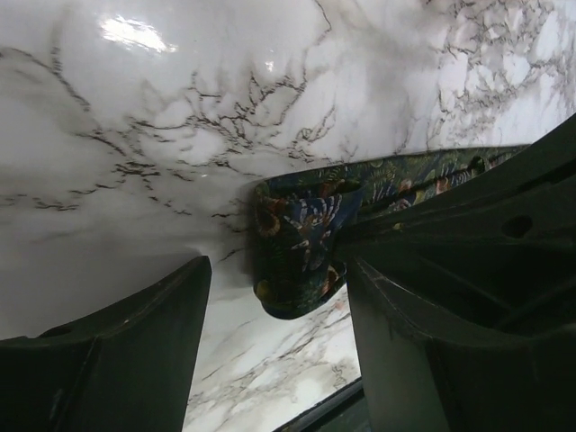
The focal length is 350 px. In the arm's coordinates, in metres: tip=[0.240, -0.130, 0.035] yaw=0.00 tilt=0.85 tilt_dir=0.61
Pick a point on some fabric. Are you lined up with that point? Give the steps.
Fabric: pixel (302, 207)
Going straight down, the gripper lands at: (275, 264)
Error right in the picture: about 0.009 m
Error up in the picture: about 0.026 m
Picture right, in the arm's axes = (cos(yaw), sin(yaw)) = (cos(0.00), sin(0.00)) = (1.000, 0.000)
Picture up, in the arm's axes = (-sin(yaw), cos(yaw)) = (0.000, 1.000)
Move = error right * picture right + error up * picture up = 0.009 * (1.000, 0.000) + 0.026 * (0.000, 1.000) = (0.009, 0.026) m
New position = tip + move = (0.240, -0.130) + (0.009, 0.026) = (0.249, -0.104) m
Distance to move = sqrt(0.009^2 + 0.026^2) = 0.028 m
Lined up (within 0.02 m)? 0.028 >= 0.02, so no
